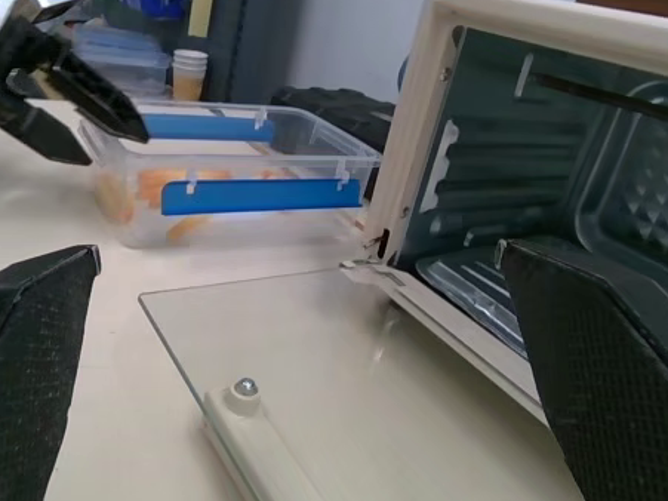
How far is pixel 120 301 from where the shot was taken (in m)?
0.340

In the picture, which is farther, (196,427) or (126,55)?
(126,55)

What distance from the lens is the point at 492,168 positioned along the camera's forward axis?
0.367 meters

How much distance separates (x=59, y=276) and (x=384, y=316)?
0.305 m

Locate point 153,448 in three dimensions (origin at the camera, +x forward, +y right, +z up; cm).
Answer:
(24.6, -7.7, -8.4)

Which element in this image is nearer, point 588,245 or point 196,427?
point 196,427

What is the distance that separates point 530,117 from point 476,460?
0.672 feet

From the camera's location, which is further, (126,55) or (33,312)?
(126,55)

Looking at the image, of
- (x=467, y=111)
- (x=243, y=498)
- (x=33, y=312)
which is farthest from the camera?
(x=467, y=111)

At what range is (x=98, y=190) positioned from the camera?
1.316 ft

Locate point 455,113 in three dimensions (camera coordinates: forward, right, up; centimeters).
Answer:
(32.5, 6.6, 7.6)

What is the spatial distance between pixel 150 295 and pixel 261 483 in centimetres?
16.8

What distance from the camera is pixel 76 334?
8.9 cm

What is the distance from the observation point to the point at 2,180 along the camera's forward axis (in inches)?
16.63

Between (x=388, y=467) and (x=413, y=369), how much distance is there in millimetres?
77

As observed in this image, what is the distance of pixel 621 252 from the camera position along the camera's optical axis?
16.84 inches

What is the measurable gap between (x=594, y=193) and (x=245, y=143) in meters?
0.289

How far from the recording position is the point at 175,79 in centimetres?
96.3

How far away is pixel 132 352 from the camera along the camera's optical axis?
0.298m

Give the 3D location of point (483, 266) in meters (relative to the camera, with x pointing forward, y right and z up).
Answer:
(0.366, 0.090, -0.009)

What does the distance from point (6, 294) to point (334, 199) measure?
0.358 meters

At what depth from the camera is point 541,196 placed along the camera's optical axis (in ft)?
1.370

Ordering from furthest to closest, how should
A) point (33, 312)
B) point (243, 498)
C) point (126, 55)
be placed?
point (126, 55)
point (243, 498)
point (33, 312)
